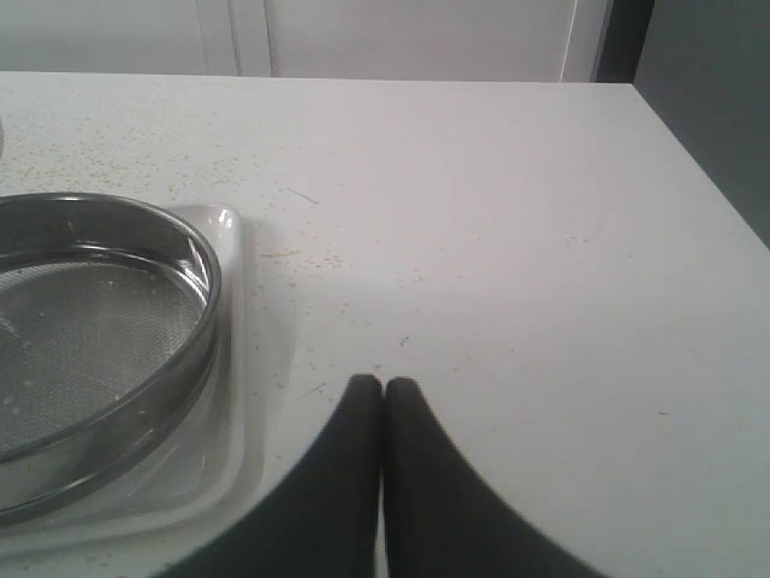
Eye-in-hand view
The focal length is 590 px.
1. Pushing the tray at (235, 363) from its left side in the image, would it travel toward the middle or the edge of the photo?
the middle
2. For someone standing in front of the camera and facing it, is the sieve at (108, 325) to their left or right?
right
